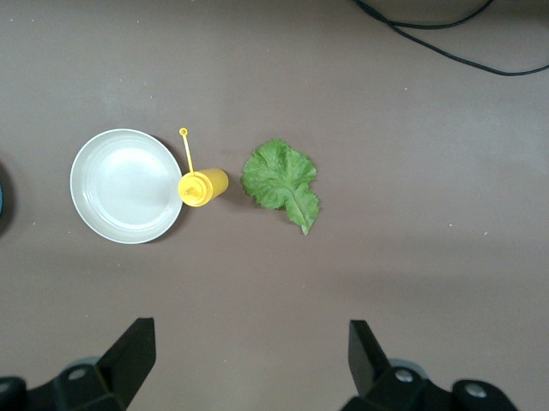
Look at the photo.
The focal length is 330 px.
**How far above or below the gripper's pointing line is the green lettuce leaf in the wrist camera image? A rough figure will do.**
Jog 6 centimeters up.

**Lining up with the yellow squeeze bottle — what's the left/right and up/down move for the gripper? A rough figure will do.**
Shift 8 centimeters left and 6 centimeters up.

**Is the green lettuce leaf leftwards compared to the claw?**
no

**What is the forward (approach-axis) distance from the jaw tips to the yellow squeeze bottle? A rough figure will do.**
Close to 28 centimeters.

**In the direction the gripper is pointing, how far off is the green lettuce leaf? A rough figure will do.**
Around 41 centimeters forward.

